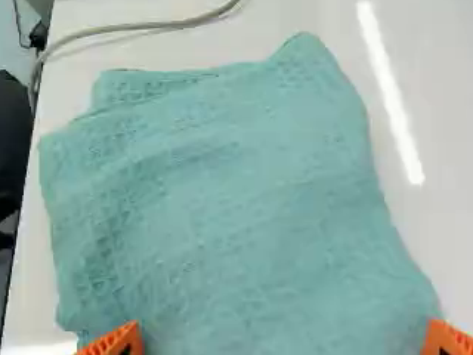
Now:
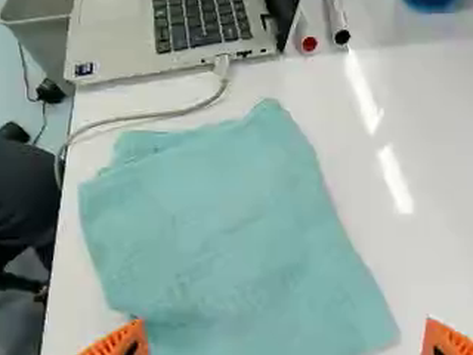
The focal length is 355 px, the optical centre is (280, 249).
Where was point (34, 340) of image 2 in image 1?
hidden
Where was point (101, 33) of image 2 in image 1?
out of view
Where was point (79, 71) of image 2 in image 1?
out of view
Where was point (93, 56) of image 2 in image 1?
out of view
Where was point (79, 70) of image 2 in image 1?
out of view
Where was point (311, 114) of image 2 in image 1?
[353, 29]
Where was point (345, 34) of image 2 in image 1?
out of view
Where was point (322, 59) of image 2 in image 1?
out of view
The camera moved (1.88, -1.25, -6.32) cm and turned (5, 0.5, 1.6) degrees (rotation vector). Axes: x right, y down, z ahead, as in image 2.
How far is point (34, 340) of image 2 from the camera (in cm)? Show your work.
Match in image 1: hidden, so can't triangulate
Depth ≈ 103.6 cm
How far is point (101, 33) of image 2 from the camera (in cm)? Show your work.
Match in image 1: out of view, so can't triangulate
Depth ≈ 38.9 cm
